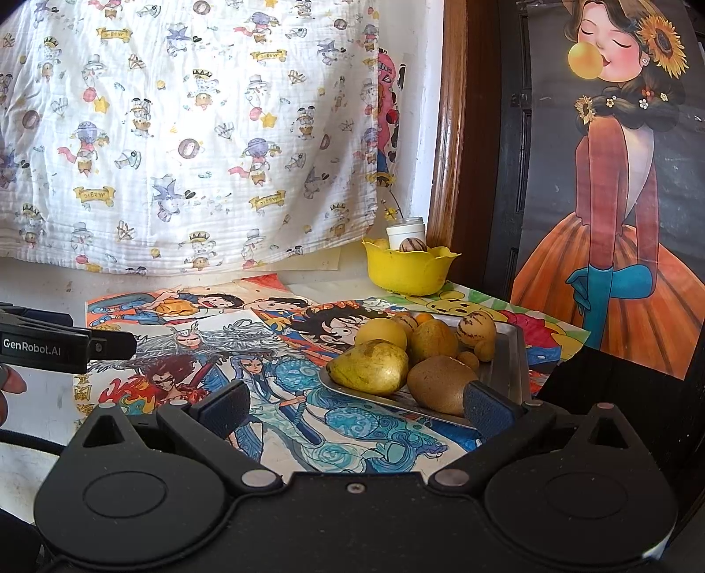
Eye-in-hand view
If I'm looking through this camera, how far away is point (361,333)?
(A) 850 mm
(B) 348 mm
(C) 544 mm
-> (B) 348 mm
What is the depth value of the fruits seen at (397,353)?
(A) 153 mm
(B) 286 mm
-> (B) 286 mm
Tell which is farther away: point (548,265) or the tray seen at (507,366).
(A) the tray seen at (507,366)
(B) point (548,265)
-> (B) point (548,265)
